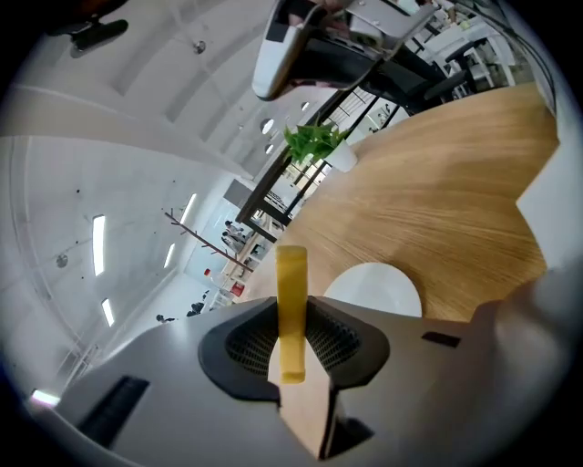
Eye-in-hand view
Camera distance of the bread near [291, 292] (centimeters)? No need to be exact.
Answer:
approx. 8 cm
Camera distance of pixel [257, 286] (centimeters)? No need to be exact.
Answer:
approx. 58 cm
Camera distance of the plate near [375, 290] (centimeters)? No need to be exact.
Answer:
approx. 17 cm
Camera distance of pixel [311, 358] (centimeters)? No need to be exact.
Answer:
approx. 18 cm
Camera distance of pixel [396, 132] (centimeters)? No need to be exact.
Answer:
approx. 33 cm
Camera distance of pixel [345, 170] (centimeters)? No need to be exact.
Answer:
approx. 48 cm
